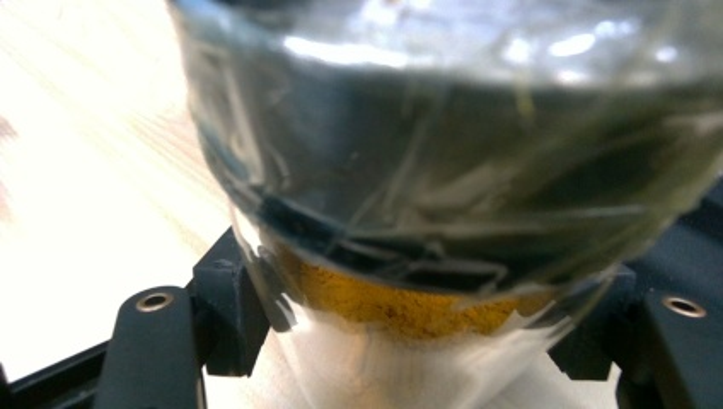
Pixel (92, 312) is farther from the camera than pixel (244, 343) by 90 mm.
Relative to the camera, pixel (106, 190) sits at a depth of 205 mm.
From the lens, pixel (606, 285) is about 70 mm away.
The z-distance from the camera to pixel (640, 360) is 64 mm.
